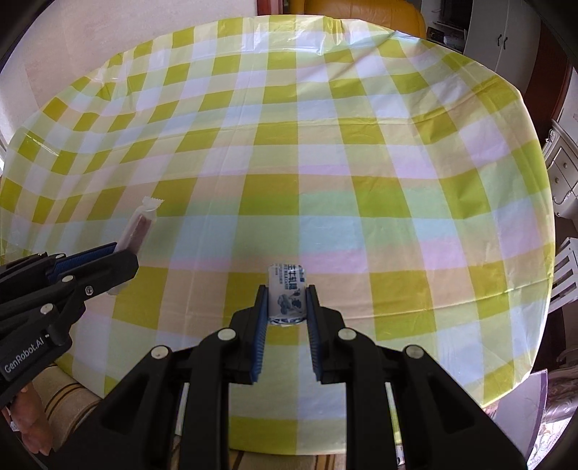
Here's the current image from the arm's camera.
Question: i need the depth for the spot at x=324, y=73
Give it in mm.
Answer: 316 mm

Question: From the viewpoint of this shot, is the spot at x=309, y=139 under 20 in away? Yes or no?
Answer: yes

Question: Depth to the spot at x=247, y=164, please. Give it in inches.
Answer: 9.5 in

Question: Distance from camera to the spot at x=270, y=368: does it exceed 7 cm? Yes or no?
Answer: yes

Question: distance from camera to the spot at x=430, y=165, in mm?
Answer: 225 mm

